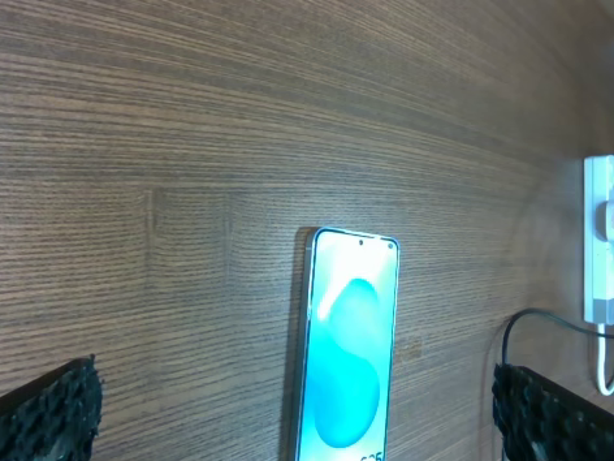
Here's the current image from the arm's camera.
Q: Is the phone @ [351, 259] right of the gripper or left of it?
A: Right
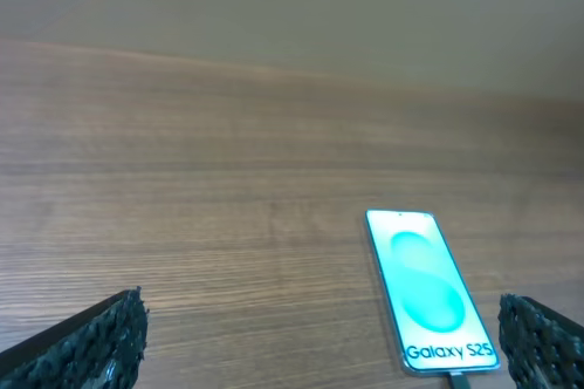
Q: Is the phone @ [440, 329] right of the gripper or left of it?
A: Right
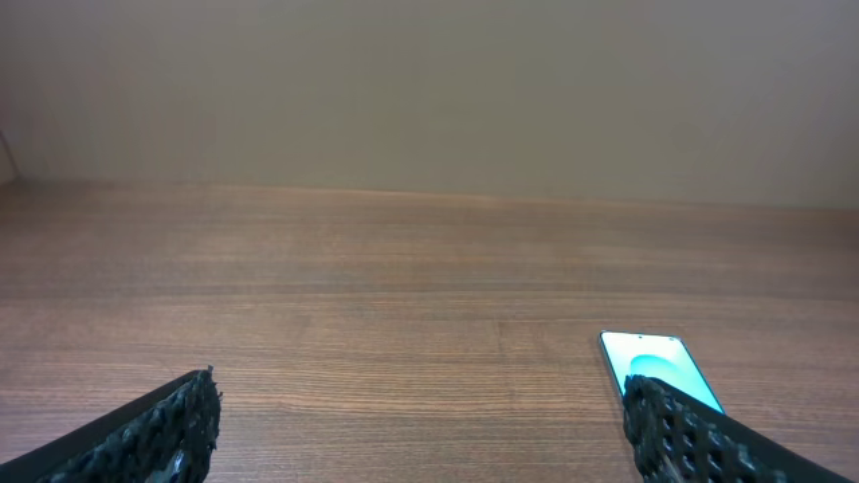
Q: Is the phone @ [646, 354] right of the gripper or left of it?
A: Right
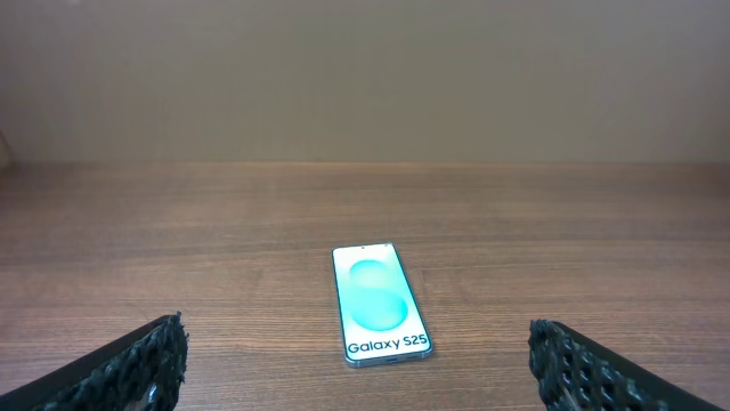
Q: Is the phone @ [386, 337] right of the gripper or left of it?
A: Right
